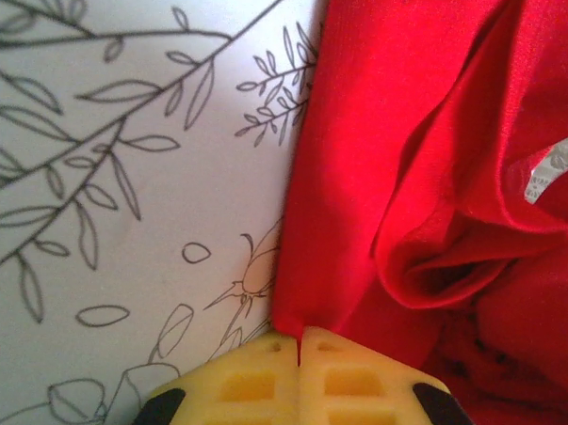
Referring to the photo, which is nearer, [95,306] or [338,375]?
[95,306]

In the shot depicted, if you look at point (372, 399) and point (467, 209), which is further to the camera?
point (467, 209)

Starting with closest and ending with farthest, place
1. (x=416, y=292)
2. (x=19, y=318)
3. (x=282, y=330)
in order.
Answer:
1. (x=19, y=318)
2. (x=282, y=330)
3. (x=416, y=292)

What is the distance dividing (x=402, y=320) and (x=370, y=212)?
0.174 feet

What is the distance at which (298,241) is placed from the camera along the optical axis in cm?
7.5

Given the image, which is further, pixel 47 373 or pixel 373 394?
pixel 373 394

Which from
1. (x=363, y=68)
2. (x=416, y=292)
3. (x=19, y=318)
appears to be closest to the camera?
(x=19, y=318)

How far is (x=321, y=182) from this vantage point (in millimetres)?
69

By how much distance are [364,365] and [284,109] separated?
0.051 m

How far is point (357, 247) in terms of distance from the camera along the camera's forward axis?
0.262ft

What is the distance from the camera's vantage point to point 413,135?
8.0cm

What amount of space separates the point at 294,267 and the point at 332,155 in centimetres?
2.5

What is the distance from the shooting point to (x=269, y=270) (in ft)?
0.254

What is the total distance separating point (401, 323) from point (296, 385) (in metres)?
0.062

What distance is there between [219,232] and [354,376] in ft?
0.130

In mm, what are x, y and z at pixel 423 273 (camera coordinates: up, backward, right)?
(-18, -109, 42)

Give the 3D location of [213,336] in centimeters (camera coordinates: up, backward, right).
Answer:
(-2.4, -7.1, -1.4)

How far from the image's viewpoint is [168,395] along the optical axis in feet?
0.205

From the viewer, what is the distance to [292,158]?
0.224ft

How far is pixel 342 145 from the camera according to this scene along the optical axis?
0.221ft

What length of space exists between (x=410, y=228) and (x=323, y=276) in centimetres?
3.1

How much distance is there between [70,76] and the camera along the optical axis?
0.117 ft

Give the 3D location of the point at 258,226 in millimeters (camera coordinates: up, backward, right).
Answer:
(-3, -68, -5)
